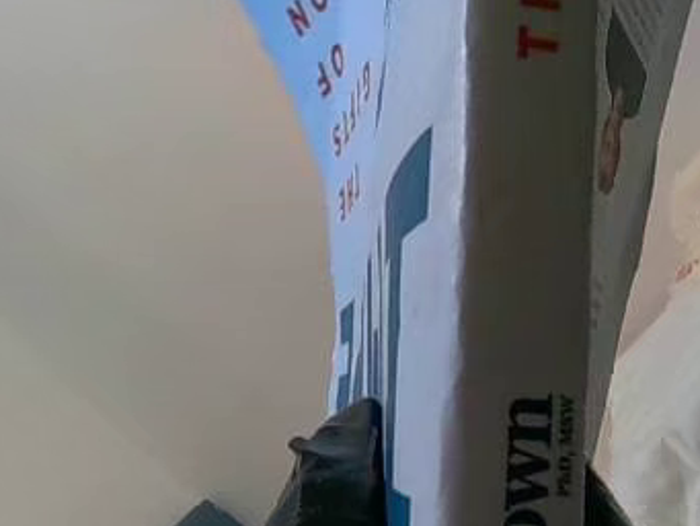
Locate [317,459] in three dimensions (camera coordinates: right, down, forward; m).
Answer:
(-0.003, 0.019, 0.079)

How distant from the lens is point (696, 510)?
1.592 feet

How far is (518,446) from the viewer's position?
0.06 metres

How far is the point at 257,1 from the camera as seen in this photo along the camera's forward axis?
0.627ft

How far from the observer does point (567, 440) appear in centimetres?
6.1

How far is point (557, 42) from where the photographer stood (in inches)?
2.50

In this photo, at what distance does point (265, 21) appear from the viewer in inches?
7.58

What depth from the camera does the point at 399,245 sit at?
7.2 cm

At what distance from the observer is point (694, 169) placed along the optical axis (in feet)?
3.27

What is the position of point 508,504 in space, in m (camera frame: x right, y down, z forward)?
(0.012, 0.018, 0.060)

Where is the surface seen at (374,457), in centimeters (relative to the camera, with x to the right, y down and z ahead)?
(0.2, 1.9, 7.8)

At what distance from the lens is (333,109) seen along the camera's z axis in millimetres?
174
